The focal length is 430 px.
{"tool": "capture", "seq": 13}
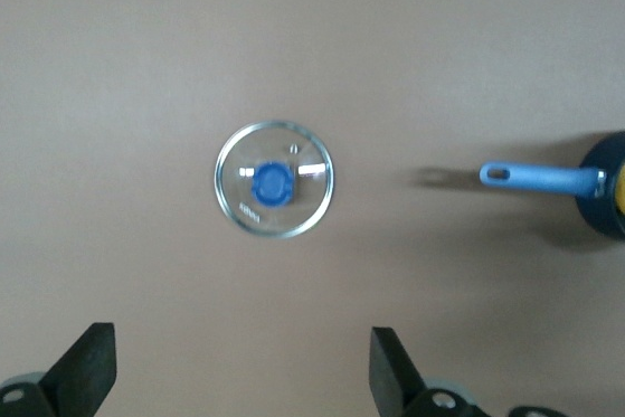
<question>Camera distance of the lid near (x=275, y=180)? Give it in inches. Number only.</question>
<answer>22.9</answer>
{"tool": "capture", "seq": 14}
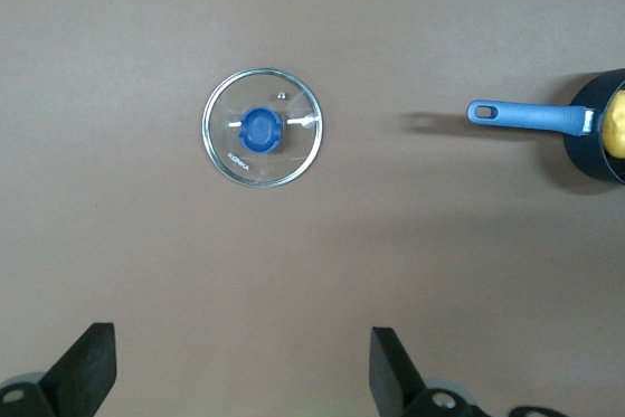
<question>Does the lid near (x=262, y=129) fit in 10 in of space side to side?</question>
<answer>Yes.</answer>
